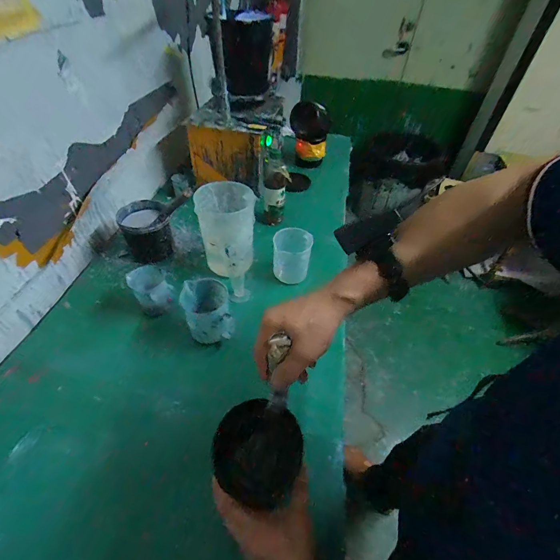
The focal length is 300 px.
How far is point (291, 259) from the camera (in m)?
0.725
